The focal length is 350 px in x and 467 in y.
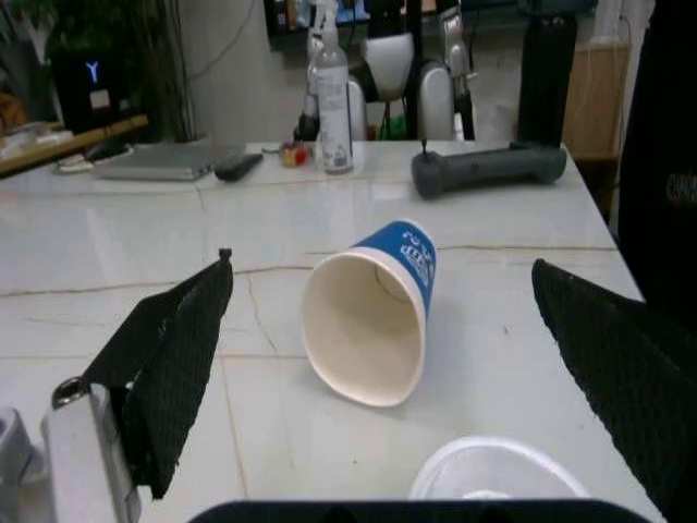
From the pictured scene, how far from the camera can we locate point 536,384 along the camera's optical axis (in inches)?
9.79

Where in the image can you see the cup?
(364,320)

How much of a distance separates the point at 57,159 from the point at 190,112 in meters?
1.45

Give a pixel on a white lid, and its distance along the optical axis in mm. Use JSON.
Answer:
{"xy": [494, 479], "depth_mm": 186}

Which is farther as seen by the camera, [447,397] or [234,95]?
[234,95]

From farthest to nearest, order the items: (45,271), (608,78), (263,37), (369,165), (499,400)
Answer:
1. (263,37)
2. (608,78)
3. (369,165)
4. (45,271)
5. (499,400)

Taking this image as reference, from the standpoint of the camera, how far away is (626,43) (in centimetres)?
162.2

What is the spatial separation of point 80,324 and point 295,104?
2400mm

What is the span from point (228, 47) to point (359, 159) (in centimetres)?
236.6

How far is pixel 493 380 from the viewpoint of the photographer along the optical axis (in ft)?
0.84

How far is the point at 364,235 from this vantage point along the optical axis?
0.45 m

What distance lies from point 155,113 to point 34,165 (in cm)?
131.6

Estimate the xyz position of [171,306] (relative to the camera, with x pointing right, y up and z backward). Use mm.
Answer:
(-43, -9, -89)

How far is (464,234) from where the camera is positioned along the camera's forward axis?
428 mm

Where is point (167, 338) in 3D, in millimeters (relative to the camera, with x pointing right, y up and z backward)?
(-40, -13, -80)

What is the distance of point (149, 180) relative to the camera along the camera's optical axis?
2.474 ft

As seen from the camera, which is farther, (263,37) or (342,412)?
(263,37)

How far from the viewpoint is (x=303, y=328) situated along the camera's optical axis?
0.25 meters

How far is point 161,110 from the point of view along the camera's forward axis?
2553 mm
